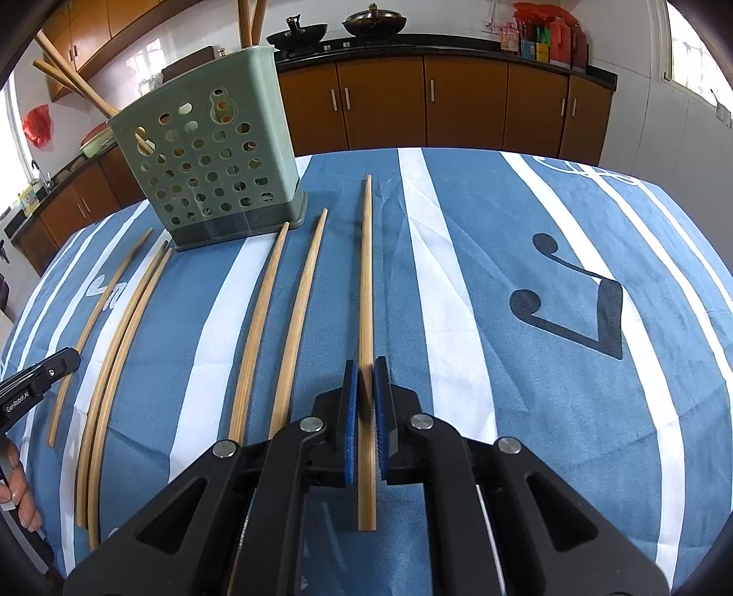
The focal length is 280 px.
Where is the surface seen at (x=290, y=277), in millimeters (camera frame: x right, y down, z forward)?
(-49, -13, 179)

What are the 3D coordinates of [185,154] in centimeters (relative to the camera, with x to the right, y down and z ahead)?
(-13.0, -10.2, 15.3)

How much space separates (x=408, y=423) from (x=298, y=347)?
85mm

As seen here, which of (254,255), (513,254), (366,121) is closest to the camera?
(513,254)

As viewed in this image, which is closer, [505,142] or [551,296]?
[551,296]

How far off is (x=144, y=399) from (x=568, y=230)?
1.106 ft

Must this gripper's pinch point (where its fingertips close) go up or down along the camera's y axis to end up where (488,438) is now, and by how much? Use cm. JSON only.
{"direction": "down", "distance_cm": 2.5}

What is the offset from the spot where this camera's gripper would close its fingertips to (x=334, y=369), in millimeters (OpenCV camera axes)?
(-16, -2, 5)

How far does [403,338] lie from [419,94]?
1297mm

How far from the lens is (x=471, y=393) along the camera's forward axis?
119 mm

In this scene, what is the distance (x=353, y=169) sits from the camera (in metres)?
0.27

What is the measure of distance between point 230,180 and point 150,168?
7.3 centimetres

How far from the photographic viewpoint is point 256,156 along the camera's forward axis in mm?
167

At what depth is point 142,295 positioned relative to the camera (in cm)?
18.0

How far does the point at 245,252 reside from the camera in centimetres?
20.3

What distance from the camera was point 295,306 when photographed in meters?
0.16

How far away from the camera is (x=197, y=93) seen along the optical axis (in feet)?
0.39

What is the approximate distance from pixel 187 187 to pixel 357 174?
0.16 metres

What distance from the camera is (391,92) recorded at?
1.01 meters

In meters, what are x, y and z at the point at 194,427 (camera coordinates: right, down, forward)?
(-0.089, 0.068, 0.116)

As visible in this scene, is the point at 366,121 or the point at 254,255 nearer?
the point at 254,255

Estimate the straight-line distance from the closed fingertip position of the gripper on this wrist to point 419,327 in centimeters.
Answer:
3.8

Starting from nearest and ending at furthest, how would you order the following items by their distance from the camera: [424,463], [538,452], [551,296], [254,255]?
[424,463] < [538,452] < [551,296] < [254,255]

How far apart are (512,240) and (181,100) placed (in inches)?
9.88

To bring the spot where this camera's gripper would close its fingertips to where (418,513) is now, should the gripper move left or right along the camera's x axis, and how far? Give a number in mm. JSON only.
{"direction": "right", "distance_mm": 20}

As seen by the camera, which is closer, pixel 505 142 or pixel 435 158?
pixel 435 158

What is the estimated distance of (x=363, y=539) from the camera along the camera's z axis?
8.2 centimetres
